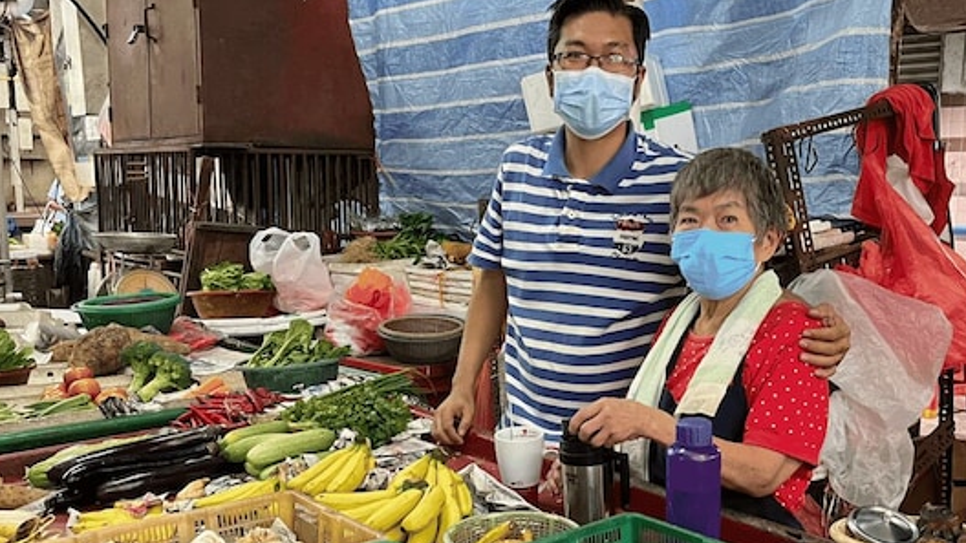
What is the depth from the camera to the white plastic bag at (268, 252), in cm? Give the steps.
Edges: (276, 227), (254, 271)
Physical size across the line of sight ≈ 29.1 cm
Size in pixels = √((276 − 254)² + (271 − 227)²) = 49 px
Focal length ≈ 990 px
Distance = focal length × physical size ÷ size in pixels = 990 × 29.1 ÷ 49 = 587.9 cm
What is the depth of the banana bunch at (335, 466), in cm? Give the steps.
Edges: (287, 488), (373, 458)
Physical size across the line of sight ≈ 24.1 cm
Size in pixels = √((373 − 287)² + (488 − 458)²) = 91 px
Distance = focal length × physical size ÷ size in pixels = 990 × 24.1 ÷ 91 = 262.2 cm
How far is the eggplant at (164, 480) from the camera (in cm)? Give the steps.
Edges: (94, 494), (232, 466)
Physical size across the line of sight ≈ 38.2 cm
Size in pixels = √((232 − 94)² + (494 − 466)²) = 141 px
Distance = focal length × physical size ÷ size in pixels = 990 × 38.2 ÷ 141 = 268.2 cm
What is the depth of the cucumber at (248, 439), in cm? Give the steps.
Edges: (224, 456), (283, 421)
Physical size across the line of sight ≈ 20.9 cm
Size in pixels = √((283 − 224)² + (456 − 421)²) = 69 px
Distance = focal length × physical size ÷ size in pixels = 990 × 20.9 ÷ 69 = 299.9 cm
